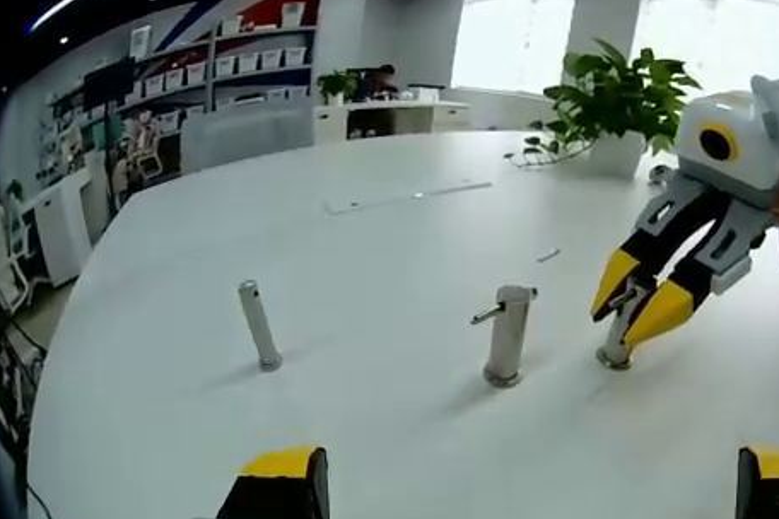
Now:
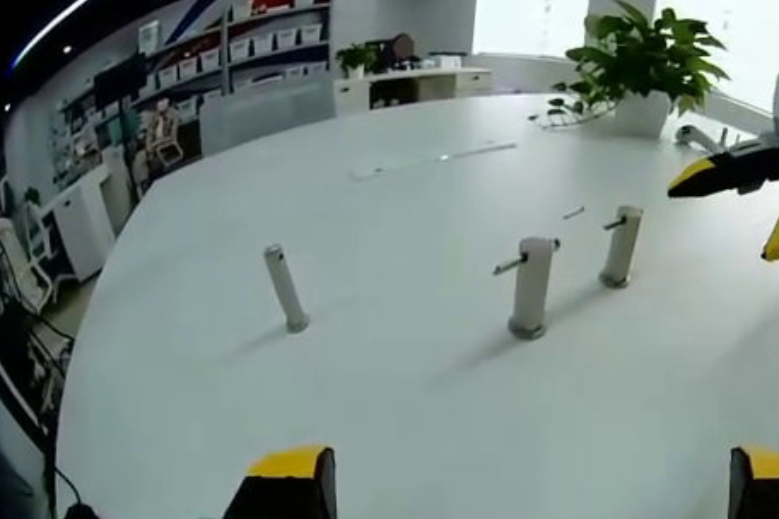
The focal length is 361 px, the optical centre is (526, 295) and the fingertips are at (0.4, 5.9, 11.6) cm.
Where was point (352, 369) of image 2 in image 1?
[327, 412]
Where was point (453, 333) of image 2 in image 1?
[428, 380]
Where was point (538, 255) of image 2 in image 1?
[516, 304]
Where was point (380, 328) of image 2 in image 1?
[354, 371]
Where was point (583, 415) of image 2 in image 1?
[560, 464]
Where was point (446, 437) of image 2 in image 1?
[424, 485]
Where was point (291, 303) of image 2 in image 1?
[265, 341]
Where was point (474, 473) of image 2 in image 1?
out of view
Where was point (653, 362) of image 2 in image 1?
[629, 410]
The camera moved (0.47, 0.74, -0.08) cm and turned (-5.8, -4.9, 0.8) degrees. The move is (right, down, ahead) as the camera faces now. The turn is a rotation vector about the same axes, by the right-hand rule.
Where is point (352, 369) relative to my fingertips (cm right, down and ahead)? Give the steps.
In image 1: (327, 412)
Lens distortion: too large to triangulate
Depth by eye ~ 20.0 cm
Right of the camera ~ -10.7 cm
Down from the camera ~ 4.5 cm
Offset = (right, down, depth) - fingertips = (-10.7, 4.5, 20.0) - (0.4, 5.9, 11.6) = (-11.1, -1.4, 8.4) cm
Would the fingertips close on that exact spot? no
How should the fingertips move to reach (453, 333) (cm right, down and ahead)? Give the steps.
In image 1: (428, 380)
Lens distortion: too large to triangulate
Depth by eye ~ 23.4 cm
Right of the camera = (x - centre x) * depth / focal length = (453 - 526) * 23.4 / 361 = -4.7 cm
Down from the camera = (y - centre y) * depth / focal length = (333 - 295) * 23.4 / 361 = 2.5 cm
Offset = (right, down, depth) - fingertips = (-4.7, 2.5, 23.4) - (0.4, 5.9, 11.6) = (-5.1, -3.4, 11.8) cm
Would the fingertips close on that exact spot? no
